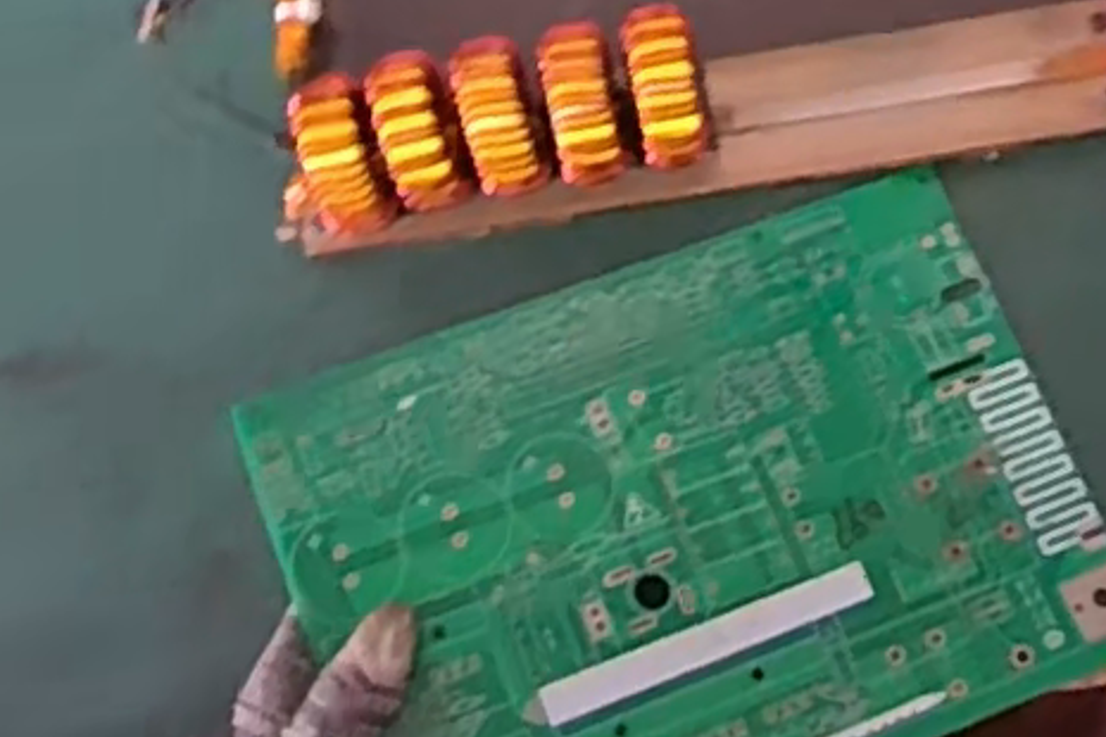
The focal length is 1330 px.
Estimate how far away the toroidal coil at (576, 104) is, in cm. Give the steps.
Edges: (564, 23), (596, 183)
Real size ≈ 5.6 cm
Size in pixels = sqrt((596 - 564)^2 + (183 - 23)^2) = 163 px
Depth = focal length * real size / size in pixels = 1330 * 5.6 / 163 = 45.7 cm
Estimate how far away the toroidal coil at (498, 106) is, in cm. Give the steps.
Edges: (474, 38), (518, 193)
Real size ≈ 5.5 cm
Size in pixels = sqrt((518 - 474)^2 + (193 - 38)^2) = 161 px
Depth = focal length * real size / size in pixels = 1330 * 5.5 / 161 = 45.4 cm
